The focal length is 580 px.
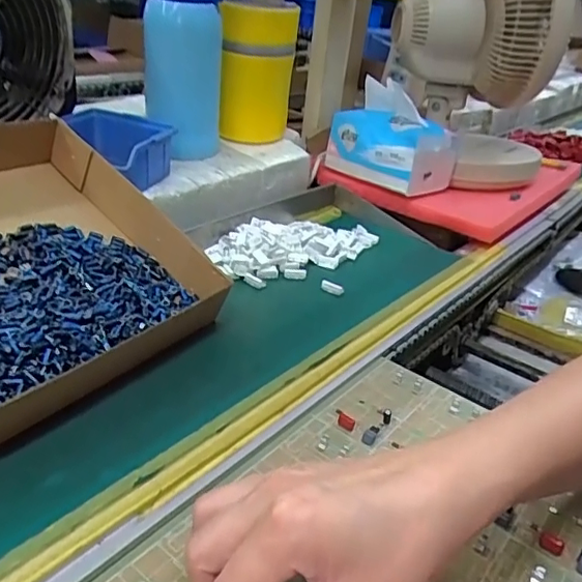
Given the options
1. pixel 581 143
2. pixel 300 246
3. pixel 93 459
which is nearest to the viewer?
pixel 93 459

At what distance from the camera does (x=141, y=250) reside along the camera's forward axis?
475 millimetres

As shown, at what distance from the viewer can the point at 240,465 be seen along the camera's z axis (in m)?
0.348

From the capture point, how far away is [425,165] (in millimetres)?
665

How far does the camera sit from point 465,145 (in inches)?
28.34

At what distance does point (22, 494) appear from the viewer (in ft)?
0.993

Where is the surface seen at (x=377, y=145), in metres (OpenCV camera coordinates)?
(0.099, -0.167, 0.666)

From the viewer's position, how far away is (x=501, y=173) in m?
0.712

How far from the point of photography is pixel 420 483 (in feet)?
0.771

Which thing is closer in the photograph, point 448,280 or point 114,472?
point 114,472

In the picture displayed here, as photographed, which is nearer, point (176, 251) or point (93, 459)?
point (93, 459)

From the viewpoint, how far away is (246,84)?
25.68 inches

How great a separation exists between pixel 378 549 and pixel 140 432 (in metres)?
0.182

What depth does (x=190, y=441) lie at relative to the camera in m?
0.342

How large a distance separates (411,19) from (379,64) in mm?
218

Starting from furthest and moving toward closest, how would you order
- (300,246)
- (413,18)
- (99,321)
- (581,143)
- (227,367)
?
(581,143) → (413,18) → (300,246) → (227,367) → (99,321)

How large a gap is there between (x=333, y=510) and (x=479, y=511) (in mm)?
62

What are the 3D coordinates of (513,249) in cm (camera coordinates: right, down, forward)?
(25.5, -4.8, 67.0)

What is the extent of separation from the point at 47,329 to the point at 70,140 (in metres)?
0.199

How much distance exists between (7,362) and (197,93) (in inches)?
14.68

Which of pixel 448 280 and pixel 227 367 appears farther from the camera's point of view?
pixel 448 280

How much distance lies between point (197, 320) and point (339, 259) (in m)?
0.208

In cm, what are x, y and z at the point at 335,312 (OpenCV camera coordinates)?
(3.9, 1.9, 51.5)
